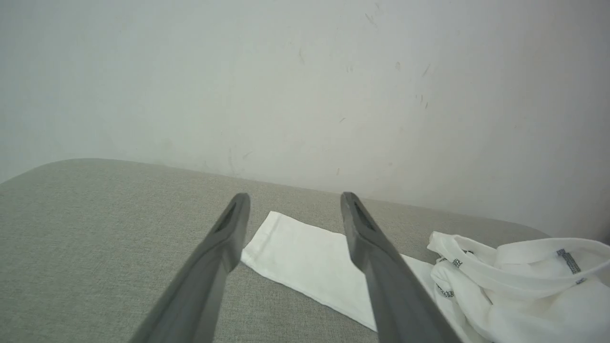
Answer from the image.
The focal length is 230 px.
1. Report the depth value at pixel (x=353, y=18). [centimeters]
44.4 cm
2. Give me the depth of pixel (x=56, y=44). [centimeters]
42.5 cm
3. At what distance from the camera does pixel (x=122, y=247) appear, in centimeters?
23.2 cm
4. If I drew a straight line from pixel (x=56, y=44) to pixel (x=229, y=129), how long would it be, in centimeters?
36.4 cm
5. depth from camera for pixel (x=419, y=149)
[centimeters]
58.0 cm
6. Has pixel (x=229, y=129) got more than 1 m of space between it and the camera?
no
